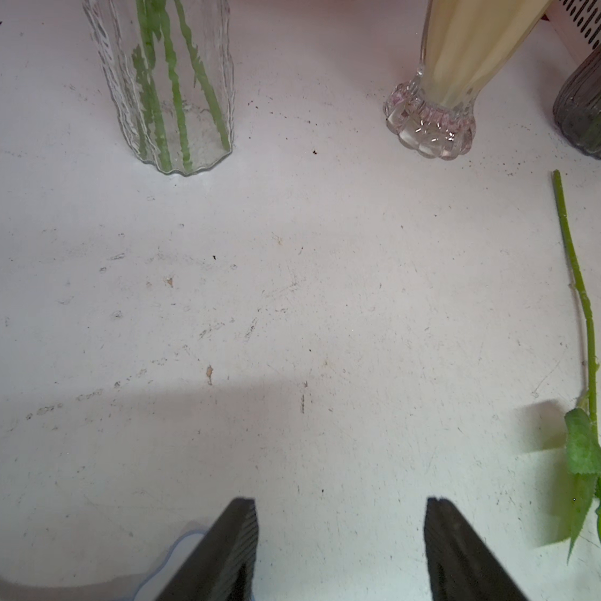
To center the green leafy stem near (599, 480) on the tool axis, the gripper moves 158 mm right and 93 mm down.
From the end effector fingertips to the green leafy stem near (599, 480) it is 204 mm.
